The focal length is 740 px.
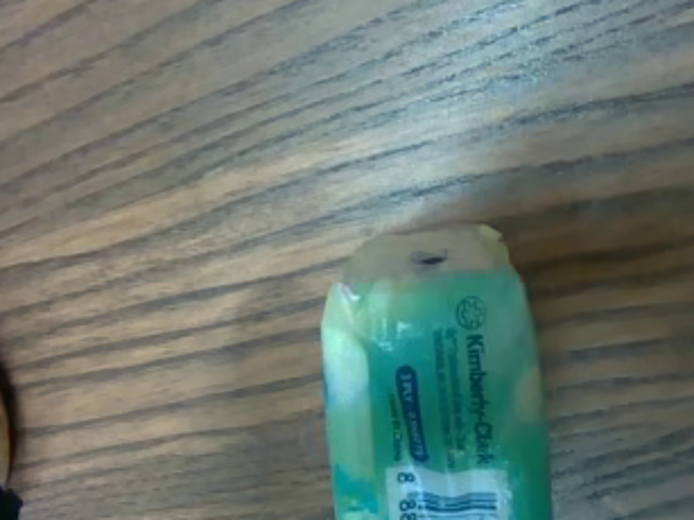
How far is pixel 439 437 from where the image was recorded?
0.306ft

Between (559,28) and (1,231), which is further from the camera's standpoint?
(1,231)

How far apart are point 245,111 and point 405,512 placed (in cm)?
8.6

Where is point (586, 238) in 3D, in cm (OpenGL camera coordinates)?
(4.5, 0.4, -13.4)

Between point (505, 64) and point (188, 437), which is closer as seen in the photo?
point (505, 64)

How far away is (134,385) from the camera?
0.531 feet

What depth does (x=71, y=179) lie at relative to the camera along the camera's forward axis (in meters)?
0.16

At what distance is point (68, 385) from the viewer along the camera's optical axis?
0.17 metres

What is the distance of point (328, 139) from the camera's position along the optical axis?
144 mm

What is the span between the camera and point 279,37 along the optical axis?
0.14 m

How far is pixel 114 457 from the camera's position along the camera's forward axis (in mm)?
166

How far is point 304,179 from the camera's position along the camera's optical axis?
146 mm

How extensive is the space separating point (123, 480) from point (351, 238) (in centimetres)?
7.6

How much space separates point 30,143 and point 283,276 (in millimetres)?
62

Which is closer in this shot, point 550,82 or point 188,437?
point 550,82

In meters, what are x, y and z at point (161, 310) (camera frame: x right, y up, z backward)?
(-0.039, -0.011, -0.158)

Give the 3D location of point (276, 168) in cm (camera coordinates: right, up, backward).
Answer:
(-1.4, 1.8, -14.7)

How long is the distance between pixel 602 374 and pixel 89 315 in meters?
0.11

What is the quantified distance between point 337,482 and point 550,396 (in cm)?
5.7

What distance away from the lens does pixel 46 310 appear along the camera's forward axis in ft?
0.54

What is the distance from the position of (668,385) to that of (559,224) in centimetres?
3.7
